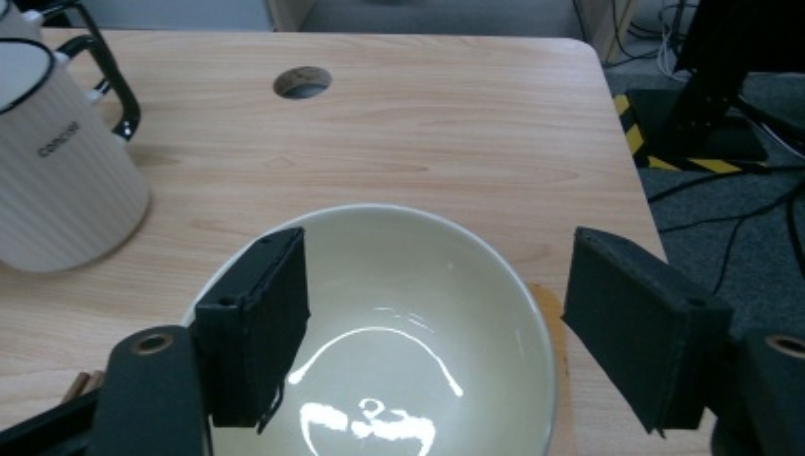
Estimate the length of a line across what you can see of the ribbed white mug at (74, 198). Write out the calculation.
True size ≈ 10.0 cm
Endpoints: (74, 82), (74, 266)
Size in the image = 266 − 82 = 184 px
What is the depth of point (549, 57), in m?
0.356
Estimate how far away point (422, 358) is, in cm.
18.4
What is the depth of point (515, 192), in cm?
26.0
